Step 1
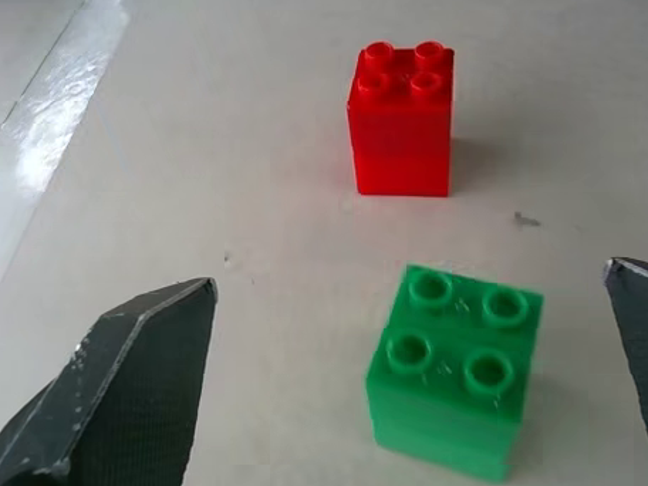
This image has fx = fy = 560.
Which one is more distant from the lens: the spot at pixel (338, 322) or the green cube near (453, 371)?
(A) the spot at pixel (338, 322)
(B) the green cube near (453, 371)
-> (A) the spot at pixel (338, 322)
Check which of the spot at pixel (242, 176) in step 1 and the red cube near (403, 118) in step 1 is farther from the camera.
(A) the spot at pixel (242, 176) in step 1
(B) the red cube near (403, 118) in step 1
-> (A) the spot at pixel (242, 176) in step 1
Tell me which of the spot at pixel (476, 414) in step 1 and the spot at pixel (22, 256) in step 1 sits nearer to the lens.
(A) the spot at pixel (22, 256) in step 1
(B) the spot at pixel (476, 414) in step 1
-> (B) the spot at pixel (476, 414) in step 1
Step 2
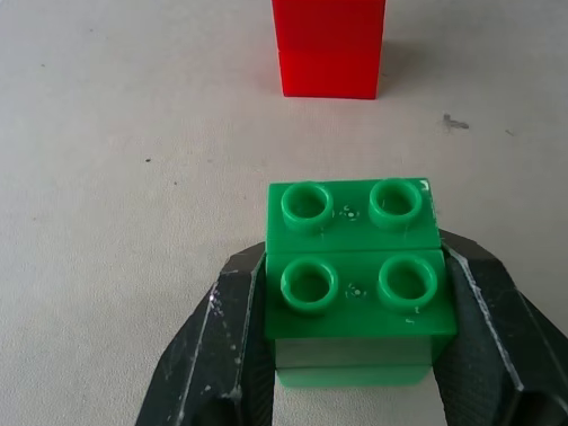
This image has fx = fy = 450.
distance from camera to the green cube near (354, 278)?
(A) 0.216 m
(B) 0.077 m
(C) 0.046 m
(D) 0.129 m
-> (B) 0.077 m
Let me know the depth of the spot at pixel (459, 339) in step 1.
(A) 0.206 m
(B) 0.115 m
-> (B) 0.115 m
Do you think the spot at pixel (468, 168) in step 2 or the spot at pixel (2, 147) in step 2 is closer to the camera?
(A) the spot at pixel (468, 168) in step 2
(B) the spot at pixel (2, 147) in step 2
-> (A) the spot at pixel (468, 168) in step 2
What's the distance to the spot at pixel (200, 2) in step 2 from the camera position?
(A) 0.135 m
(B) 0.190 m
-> (B) 0.190 m
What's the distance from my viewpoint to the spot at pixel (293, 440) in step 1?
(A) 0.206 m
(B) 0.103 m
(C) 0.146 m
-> (C) 0.146 m
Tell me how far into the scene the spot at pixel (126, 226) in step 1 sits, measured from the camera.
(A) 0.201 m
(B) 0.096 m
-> (A) 0.201 m
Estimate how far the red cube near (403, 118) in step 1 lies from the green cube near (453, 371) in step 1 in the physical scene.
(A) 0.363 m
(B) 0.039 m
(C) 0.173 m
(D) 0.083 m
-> (D) 0.083 m
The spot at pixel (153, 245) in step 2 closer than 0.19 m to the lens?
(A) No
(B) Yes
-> (B) Yes
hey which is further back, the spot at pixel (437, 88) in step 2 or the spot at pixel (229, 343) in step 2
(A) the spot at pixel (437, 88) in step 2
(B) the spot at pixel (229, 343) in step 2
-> (A) the spot at pixel (437, 88) in step 2
